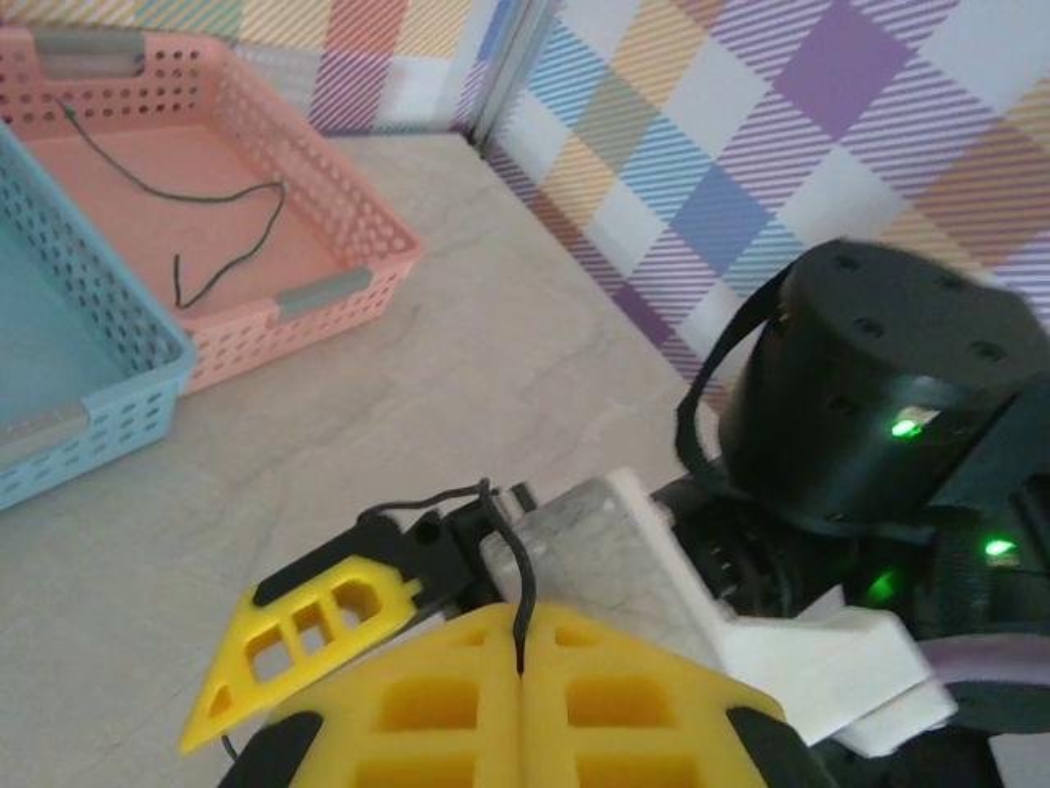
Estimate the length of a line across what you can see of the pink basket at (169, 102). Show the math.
Real span ~ 29.7 cm
Edges: (110, 31), (319, 339)
Apparent span = sqrt((319 - 110)**2 + (339 - 31)**2) = 372 px
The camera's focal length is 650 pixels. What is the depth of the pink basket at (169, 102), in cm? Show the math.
Distance = focal length * real span / apparent span = 650 * 29.7 / 372 = 51.9 cm
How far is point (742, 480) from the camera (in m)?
0.177
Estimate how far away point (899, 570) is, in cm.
18.7
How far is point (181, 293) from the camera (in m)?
0.475
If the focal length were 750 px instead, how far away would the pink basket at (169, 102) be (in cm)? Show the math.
Distance = focal length * real span / apparent span = 750 * 29.7 / 372 = 59.9 cm
